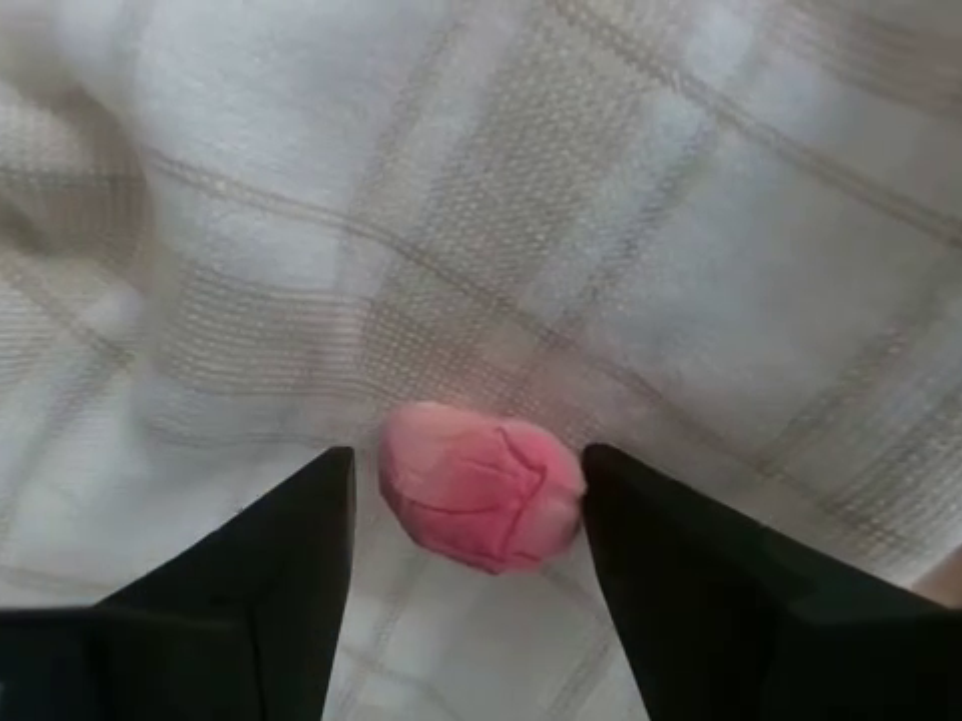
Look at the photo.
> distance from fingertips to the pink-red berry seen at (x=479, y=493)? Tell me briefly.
The distance from the fingertips to the pink-red berry seen at (x=479, y=493) is 16 mm.
